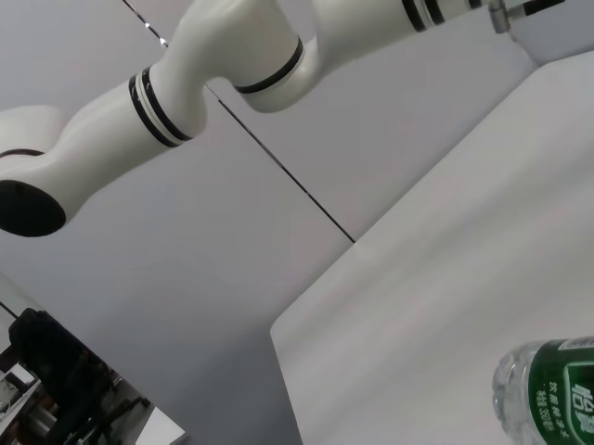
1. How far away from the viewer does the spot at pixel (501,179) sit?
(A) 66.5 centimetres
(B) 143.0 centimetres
A
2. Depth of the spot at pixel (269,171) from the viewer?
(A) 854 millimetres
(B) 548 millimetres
A
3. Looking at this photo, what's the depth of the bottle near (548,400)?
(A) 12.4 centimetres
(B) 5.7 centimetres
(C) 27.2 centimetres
C
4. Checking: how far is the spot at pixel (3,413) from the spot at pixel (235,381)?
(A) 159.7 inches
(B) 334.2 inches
A
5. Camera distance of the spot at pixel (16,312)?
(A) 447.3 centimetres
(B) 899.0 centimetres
A
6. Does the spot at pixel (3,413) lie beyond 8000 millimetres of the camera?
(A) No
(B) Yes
A
